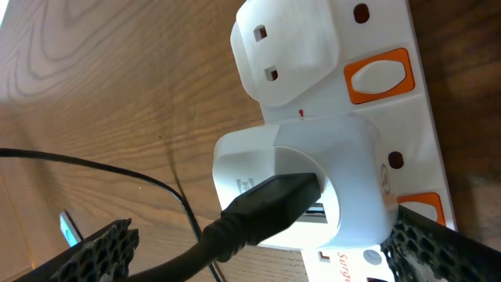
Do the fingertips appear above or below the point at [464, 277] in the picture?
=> The fingertips appear above the point at [464, 277] in the picture.
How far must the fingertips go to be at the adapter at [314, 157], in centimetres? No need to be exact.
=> Close to 4 cm.
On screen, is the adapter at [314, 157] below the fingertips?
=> No.
